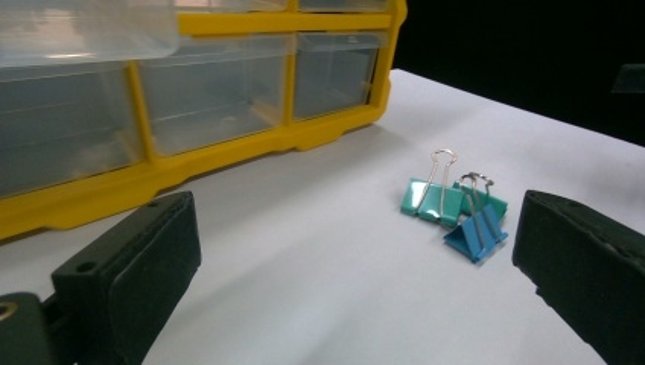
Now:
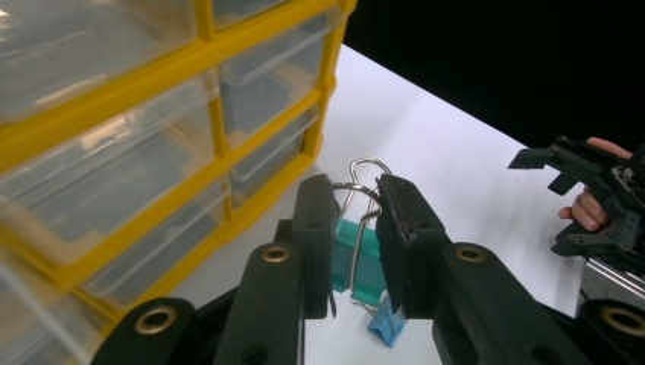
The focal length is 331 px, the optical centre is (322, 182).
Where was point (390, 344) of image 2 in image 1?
[478, 257]
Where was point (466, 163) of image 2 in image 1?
[555, 146]
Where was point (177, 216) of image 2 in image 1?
[240, 41]
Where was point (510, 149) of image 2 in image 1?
[611, 143]
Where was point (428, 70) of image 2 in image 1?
hidden
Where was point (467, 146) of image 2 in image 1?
[554, 136]
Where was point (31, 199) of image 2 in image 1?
out of view
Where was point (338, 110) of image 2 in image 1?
[405, 102]
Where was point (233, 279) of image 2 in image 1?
[281, 179]
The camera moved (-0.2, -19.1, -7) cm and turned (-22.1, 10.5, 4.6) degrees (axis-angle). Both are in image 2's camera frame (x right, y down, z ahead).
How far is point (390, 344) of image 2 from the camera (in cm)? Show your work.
Match in image 1: (478, 257)
Lens distortion: small
Corrected for the turn = (478, 257) rotated by (22.1, -10.5, -4.6) degrees = (408, 117)
Parallax in y = 117 − 344 = -227 px
Pixels from centre = 117 − 182 = -65 px
Depth = (focal length × move down − pixels from centre × move ahead) ÷ parallax = (331 × (-19.1) − (-65) × (-7)) ÷ (-227) = (-6322.1 − 455) ÷ (-227) = -6777.1 ÷ (-227) = 29.9 cm
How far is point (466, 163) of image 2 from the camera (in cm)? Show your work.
Match in image 1: (555, 146)
Lens distortion: small
Corrected for the turn = (555, 146) rotated by (22.1, -10.5, -4.6) degrees = (488, -2)
Parallax in y = -2 − 163 = -165 px
Pixels from centre = -2 − 182 = -184 px
Depth = (focal length × move down − pixels from centre × move ahead) ÷ parallax = (331 × (-19.1) − (-184) × (-7)) ÷ (-165) = (-6322.1 − 1288) ÷ (-165) = -7610.1 ÷ (-165) = 46.1 cm
